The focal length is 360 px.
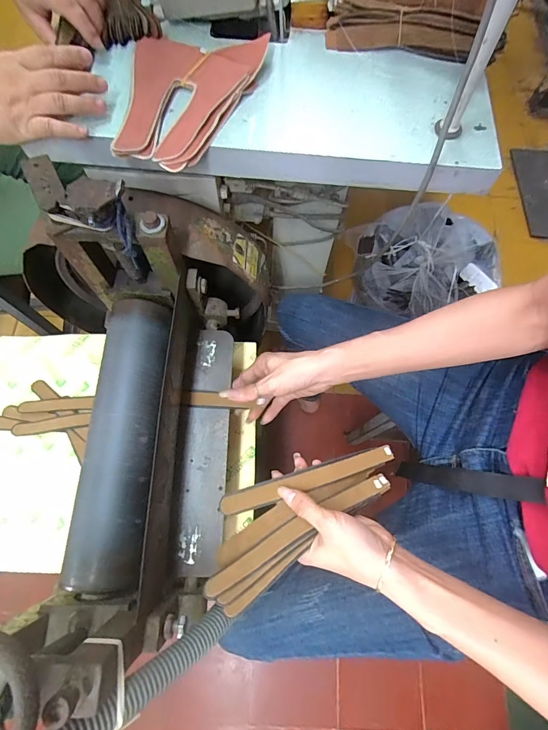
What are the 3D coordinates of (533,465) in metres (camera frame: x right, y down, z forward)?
(0.247, 0.096, 0.342)

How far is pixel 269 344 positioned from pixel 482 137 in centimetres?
75.6

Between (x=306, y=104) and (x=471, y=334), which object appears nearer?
(x=471, y=334)

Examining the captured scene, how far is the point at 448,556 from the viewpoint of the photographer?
392 mm

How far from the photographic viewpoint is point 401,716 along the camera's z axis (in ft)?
2.780

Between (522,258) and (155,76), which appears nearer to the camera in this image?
(155,76)

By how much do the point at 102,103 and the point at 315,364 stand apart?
0.358m

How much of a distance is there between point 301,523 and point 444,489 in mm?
191

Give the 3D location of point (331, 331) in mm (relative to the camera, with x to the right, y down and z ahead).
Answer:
(94, -55, 586)

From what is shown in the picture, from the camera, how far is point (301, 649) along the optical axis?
0.446 m

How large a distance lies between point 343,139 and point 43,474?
0.606m

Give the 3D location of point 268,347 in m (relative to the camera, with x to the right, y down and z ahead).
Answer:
(-0.018, -0.053, 1.089)

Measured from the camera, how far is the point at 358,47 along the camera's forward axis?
17.36 inches

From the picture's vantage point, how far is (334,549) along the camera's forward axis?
31.5 centimetres

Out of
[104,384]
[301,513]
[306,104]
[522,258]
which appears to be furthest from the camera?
[522,258]

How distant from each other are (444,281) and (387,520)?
27.97 inches

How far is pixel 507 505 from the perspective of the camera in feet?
1.181

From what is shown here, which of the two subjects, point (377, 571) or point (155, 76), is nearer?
point (377, 571)

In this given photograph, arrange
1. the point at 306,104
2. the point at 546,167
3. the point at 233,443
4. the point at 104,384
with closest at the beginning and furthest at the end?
the point at 104,384 → the point at 306,104 → the point at 233,443 → the point at 546,167

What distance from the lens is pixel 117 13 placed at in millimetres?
420

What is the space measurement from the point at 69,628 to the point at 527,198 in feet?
5.904

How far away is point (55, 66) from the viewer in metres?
0.354

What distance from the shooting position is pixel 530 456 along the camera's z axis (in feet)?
1.141
